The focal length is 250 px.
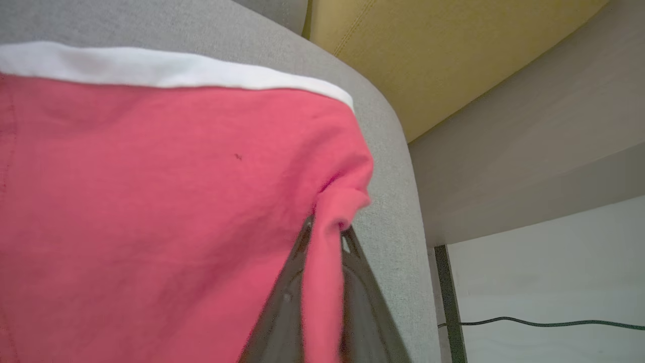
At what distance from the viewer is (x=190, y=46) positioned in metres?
0.203

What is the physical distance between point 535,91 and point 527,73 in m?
0.038

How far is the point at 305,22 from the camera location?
432 mm

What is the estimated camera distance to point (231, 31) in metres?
0.238

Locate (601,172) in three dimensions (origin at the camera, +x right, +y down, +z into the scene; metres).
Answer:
(0.382, -0.040, 0.322)

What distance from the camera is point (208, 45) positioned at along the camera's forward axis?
21.5 centimetres

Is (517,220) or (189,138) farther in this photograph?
(517,220)

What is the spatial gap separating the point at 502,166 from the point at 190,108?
1.485ft

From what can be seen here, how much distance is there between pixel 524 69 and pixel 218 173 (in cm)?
50.8

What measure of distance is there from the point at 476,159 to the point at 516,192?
3.48 inches

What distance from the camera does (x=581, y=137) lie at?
0.321 metres

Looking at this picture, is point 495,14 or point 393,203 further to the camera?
point 495,14

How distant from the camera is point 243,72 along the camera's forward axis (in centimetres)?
19.5

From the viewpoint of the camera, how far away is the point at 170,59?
0.166m

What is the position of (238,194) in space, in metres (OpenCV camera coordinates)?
(-0.050, -0.004, 0.146)

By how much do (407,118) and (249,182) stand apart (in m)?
0.425

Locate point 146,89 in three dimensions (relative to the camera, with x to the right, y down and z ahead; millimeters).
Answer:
(-113, -73, 157)

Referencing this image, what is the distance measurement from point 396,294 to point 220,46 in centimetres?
27.0

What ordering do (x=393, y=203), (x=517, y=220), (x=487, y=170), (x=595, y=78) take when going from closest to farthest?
1. (x=393, y=203)
2. (x=595, y=78)
3. (x=487, y=170)
4. (x=517, y=220)

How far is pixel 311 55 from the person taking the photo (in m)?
0.295

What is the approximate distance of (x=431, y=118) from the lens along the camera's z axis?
496mm

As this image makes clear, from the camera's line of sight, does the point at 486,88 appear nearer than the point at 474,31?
No

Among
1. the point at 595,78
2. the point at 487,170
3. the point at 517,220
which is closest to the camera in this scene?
the point at 595,78
